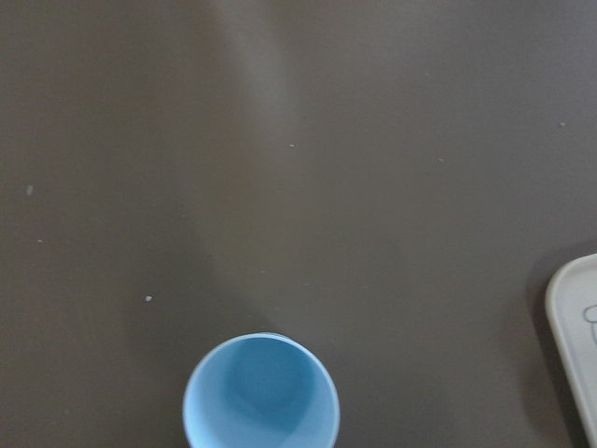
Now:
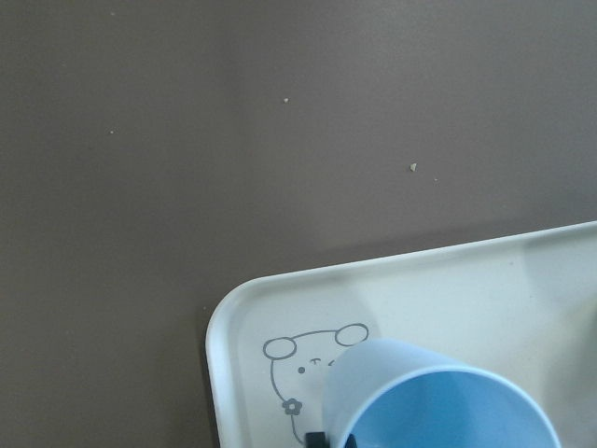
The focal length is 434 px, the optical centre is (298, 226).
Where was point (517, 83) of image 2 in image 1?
out of view
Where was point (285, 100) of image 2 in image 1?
[562, 124]
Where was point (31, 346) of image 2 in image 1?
[409, 328]
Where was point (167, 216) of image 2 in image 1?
[493, 219]
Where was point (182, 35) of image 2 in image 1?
[481, 87]
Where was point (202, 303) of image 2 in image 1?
[530, 283]
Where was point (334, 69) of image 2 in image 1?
[594, 98]
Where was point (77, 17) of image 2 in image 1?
[406, 82]
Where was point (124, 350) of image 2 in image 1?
[478, 324]
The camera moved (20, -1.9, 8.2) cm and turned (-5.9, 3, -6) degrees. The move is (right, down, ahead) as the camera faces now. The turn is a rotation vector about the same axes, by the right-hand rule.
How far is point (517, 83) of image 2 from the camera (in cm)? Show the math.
In image 1: out of view, so can't triangulate
Depth by eye ~ 25.9 cm
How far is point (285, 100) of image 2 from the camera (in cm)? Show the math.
In image 1: (562, 124)
Lens distortion: small
Without the rotation = (562, 124) rotated by (5.9, -3, 6) degrees = (550, 107)
Parallax in x = 550 - 285 = 265 px
Pixels from centre = 550 - 298 = 252 px
Depth = (focal length * move right - pixels from centre * move ahead) / parallax = (434 * 20 - 252 * 8.2) / 265 = (8680 - 2066.4) / 265 = 6613.6 / 265 = 25.0 cm
